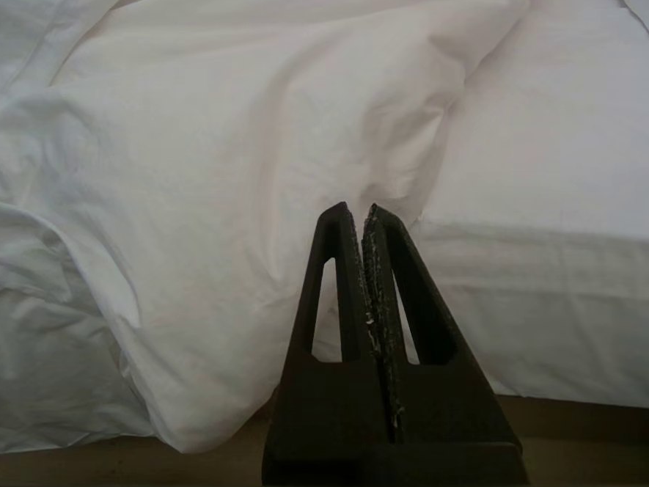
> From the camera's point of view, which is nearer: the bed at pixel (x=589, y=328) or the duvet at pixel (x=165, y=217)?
the duvet
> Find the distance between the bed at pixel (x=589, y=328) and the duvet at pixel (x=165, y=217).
37.9cm
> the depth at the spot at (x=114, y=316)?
33.0cm
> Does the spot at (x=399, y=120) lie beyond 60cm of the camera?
no
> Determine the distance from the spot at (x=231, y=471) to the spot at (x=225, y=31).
61.0cm
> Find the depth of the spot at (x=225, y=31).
39.8cm
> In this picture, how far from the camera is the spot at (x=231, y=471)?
71.0cm
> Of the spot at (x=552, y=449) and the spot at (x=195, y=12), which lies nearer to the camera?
the spot at (x=195, y=12)
